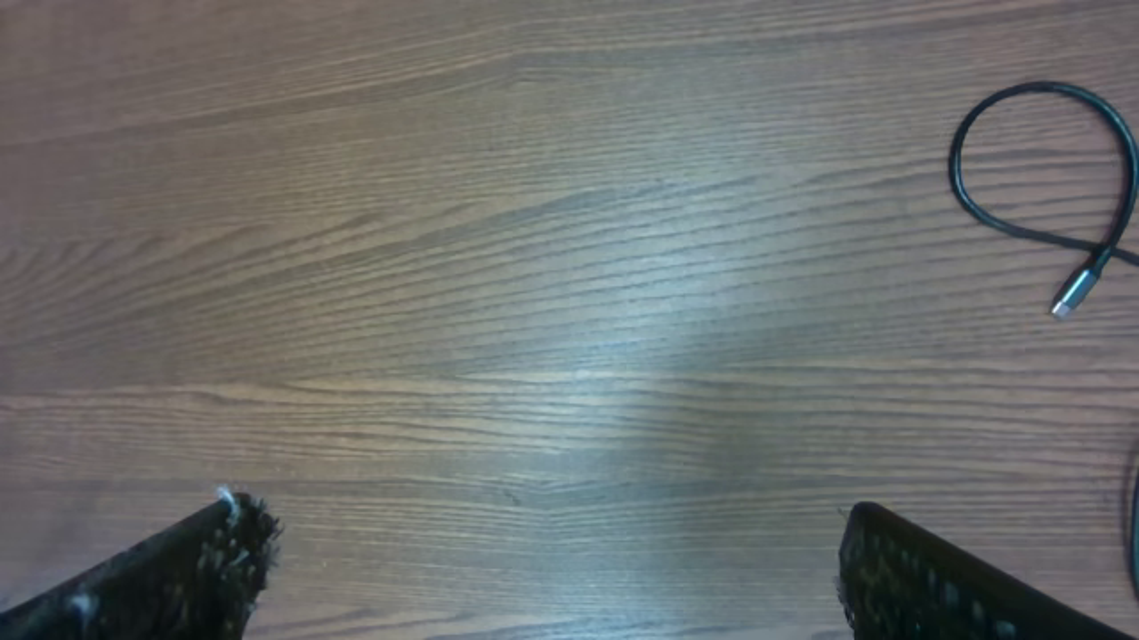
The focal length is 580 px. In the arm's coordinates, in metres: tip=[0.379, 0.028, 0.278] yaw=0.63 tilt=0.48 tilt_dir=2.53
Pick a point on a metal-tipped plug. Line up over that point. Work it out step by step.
Metal-tipped plug: at (1077, 287)
Going straight down, the gripper lands at: (642, 382)
Error right in the image: about 0.248 m
Error up in the image: about 0.060 m
Image right, in the arm's axes = (cos(yaw), sin(yaw)) = (cos(0.63), sin(0.63)) = (0.808, 0.589)
Image up, in the arm's axes = (-sin(yaw), cos(yaw)) = (-0.589, 0.808)
Move = error right * image right + error up * image up = 0.248 * (0.808, 0.589) + 0.060 * (-0.589, 0.808) = (0.165, 0.195) m
New position = tip + move = (0.379, 0.028) + (0.165, 0.195) = (0.544, 0.223) m
Distance to move = sqrt(0.165^2 + 0.195^2) = 0.255 m
Lined up before the move (within 0.02 m)? 0.255 >= 0.02, so no
